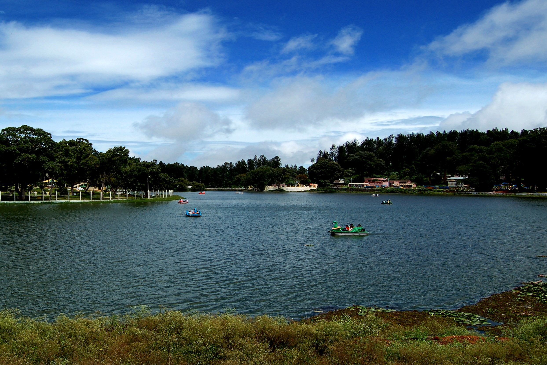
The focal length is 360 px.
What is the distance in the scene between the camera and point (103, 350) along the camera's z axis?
36.7 ft

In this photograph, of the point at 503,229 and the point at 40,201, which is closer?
the point at 503,229

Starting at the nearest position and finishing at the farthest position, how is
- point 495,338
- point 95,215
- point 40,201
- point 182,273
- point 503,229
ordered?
point 495,338
point 182,273
point 503,229
point 95,215
point 40,201

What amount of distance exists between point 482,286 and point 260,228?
30.6m

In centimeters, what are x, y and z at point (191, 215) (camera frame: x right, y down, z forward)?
(-1430, 583, 6291)

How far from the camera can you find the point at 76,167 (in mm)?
79625

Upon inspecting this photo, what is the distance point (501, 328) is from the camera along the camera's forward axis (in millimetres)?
14820

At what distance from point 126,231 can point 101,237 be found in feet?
16.5

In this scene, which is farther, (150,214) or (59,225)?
(150,214)

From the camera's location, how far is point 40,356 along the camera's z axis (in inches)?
405

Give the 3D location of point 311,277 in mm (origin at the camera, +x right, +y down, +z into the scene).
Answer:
(2506, 6244, 23562)

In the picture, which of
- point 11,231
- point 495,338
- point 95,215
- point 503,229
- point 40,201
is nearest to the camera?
point 495,338

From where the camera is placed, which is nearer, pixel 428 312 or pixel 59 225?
pixel 428 312

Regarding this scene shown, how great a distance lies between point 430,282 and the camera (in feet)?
74.4

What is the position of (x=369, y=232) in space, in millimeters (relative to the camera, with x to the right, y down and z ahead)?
(11924, 6209, 44844)

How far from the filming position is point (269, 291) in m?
20.5

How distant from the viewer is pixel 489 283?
22422 millimetres

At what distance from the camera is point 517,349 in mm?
11016

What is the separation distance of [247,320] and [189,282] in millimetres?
7974

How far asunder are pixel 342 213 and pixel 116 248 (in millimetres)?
49464

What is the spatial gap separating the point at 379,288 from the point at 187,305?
1121cm

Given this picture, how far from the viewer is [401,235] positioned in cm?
4241

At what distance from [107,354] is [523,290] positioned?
21.3 m
